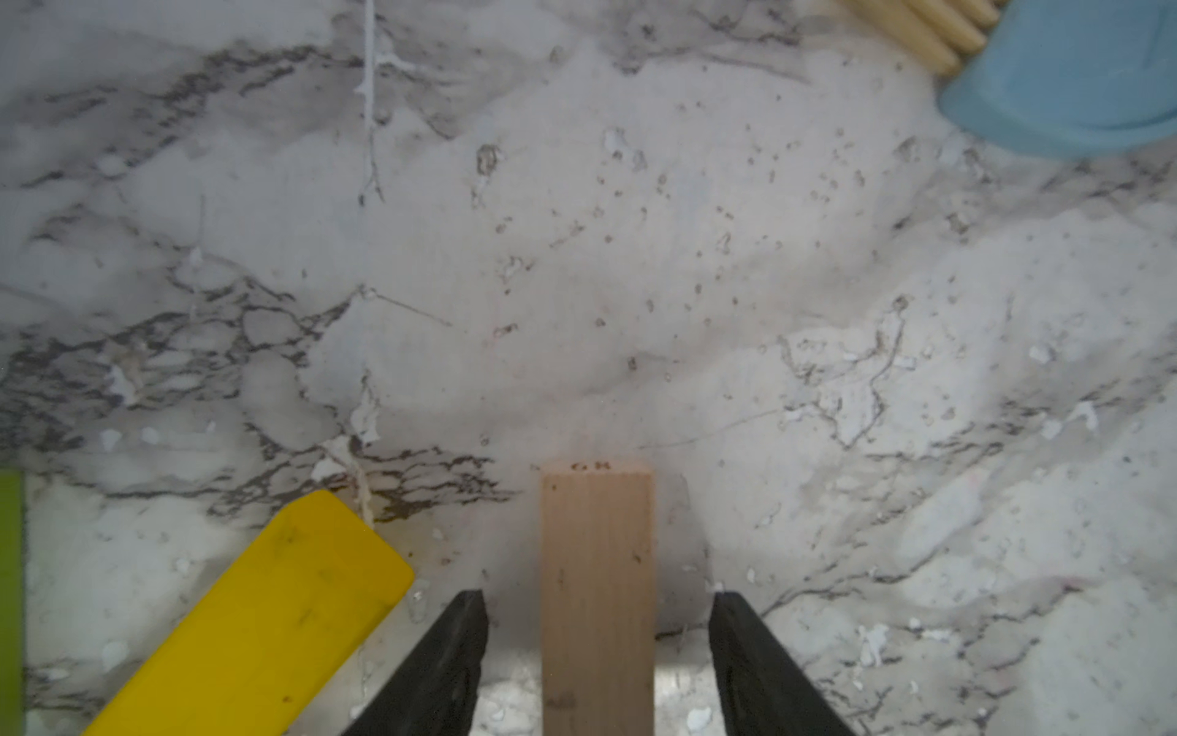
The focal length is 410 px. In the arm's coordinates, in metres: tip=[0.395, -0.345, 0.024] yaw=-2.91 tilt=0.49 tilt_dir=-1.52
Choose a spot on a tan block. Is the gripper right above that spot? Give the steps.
Tan block: at (596, 600)
Going straight down, the gripper lands at: (594, 608)
Offset right in the picture ≈ 0.000 m
Offset up in the picture ≈ 0.007 m
Picture right, in the arm's axes = (cos(yaw), sin(yaw)) = (cos(-2.91), sin(-2.91)) = (-0.973, -0.230)
Picture up, in the arm's axes = (-sin(yaw), cos(yaw)) = (0.230, -0.973)
Move = offset right × picture right + offset up × picture up = 0.000 × (-0.973, -0.230) + 0.007 × (0.230, -0.973) = (0.002, -0.007) m
Goal = tip + move = (0.395, -0.345) + (0.002, -0.007) = (0.397, -0.352) m
Length of the move = √(0.002² + (-0.007)²) = 0.007 m
Lined up (within 0.02 m)? 0.007 < 0.02, so yes
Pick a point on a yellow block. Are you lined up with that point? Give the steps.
Yellow block: at (268, 623)
Going straight down, the gripper lands at: (594, 608)
Offset right in the picture ≈ -0.066 m
Offset up in the picture ≈ 0.004 m
Picture right, in the arm's axes = (cos(yaw), sin(yaw)) = (cos(-2.91), sin(-2.91)) = (-0.973, -0.230)
Picture up, in the arm's axes = (-sin(yaw), cos(yaw)) = (0.230, -0.973)
Move = offset right × picture right + offset up × picture up = -0.066 × (-0.973, -0.230) + 0.004 × (0.230, -0.973) = (0.065, 0.011) m
Goal = tip + move = (0.395, -0.345) + (0.065, 0.011) = (0.460, -0.334) m
Length of the move = √(0.065² + 0.011²) = 0.066 m
Lined up (within 0.02 m)? 0.066 ≥ 0.02, so no
